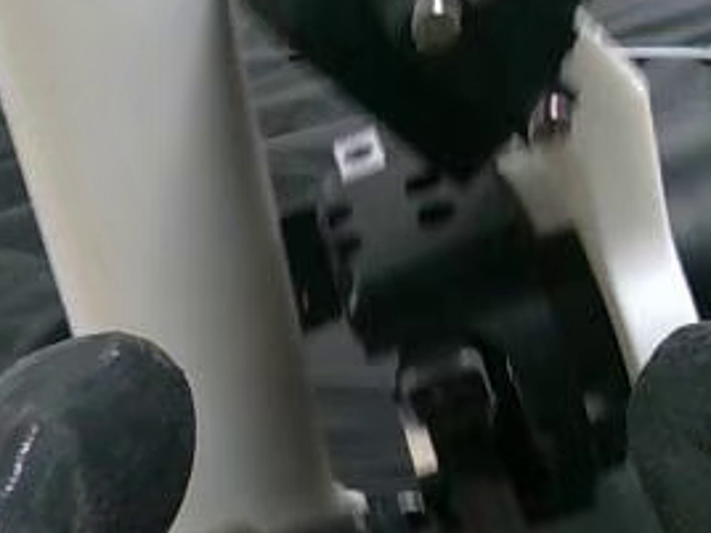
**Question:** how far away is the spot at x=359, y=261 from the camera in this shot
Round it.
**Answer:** The spot at x=359, y=261 has a depth from the camera of 15 cm.

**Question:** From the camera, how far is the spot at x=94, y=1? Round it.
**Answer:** The range from the camera to the spot at x=94, y=1 is 14 cm.

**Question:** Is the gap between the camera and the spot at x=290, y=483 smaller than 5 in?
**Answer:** No.

